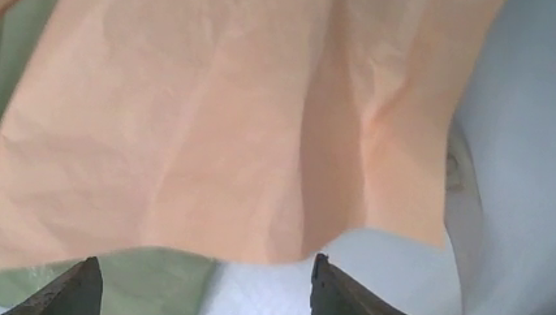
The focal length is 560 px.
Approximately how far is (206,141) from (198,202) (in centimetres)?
2.7

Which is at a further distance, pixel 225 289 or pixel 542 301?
pixel 225 289

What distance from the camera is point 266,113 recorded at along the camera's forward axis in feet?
0.723

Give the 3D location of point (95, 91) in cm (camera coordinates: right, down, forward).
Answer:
(-7.3, -2.6, 22.1)

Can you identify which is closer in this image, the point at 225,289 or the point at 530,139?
the point at 530,139

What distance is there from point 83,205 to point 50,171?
0.021m

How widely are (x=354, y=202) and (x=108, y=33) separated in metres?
0.123

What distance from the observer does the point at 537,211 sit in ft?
0.803

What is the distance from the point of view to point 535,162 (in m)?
0.242

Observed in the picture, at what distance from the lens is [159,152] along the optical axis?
0.235 m

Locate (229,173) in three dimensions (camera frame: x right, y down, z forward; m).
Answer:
(-0.020, 0.007, 0.230)

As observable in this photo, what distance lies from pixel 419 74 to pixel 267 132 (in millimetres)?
60

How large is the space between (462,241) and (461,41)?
0.088 meters

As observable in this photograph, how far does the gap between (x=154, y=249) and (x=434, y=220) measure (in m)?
0.126

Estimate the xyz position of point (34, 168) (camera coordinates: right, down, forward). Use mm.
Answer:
(-106, 4, 234)

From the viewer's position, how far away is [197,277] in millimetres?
266

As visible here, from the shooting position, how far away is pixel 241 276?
0.277 m

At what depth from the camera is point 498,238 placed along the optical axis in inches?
9.81

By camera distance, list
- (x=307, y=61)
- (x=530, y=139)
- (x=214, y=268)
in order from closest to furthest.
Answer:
(x=307, y=61), (x=530, y=139), (x=214, y=268)

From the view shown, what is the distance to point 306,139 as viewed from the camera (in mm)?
221

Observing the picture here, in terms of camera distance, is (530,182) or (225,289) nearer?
(530,182)

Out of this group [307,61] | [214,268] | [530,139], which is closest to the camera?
[307,61]

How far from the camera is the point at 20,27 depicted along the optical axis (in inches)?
9.82
